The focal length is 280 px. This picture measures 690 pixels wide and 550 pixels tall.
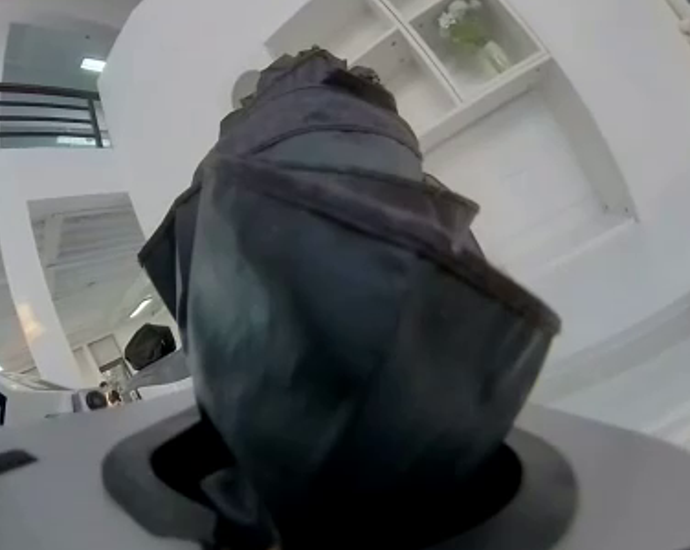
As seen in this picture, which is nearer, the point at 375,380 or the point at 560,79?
the point at 375,380

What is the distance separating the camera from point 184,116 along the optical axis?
131.8 centimetres

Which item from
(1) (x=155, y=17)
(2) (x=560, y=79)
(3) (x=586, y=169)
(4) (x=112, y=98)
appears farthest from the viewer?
(4) (x=112, y=98)

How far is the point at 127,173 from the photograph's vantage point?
5.661 ft

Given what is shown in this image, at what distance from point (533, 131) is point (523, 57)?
251 millimetres

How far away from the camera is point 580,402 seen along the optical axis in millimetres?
410

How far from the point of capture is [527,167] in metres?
0.81

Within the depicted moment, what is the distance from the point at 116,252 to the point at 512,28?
3.77 metres

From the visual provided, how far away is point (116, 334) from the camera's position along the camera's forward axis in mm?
4792

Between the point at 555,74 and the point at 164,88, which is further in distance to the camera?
the point at 164,88

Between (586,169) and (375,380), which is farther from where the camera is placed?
(586,169)

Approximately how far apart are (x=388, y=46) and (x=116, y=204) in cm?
233.4

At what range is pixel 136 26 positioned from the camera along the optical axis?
1.35 m

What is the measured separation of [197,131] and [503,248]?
1608 millimetres

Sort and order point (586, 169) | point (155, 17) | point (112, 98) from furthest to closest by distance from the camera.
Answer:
point (112, 98), point (155, 17), point (586, 169)

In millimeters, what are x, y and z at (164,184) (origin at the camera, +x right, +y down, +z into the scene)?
(-1173, -572, 1537)

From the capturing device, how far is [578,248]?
2.132ft

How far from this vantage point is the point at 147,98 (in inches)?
56.42

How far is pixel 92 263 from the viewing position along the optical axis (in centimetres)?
250.8

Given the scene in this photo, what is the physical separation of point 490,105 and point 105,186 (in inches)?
97.42

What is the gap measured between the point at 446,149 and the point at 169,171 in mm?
1590

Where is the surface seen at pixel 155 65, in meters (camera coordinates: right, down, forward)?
(-1.291, -1.397, 1.334)

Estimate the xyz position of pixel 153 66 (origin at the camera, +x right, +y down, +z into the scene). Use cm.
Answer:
(-131.3, -139.5, 134.5)
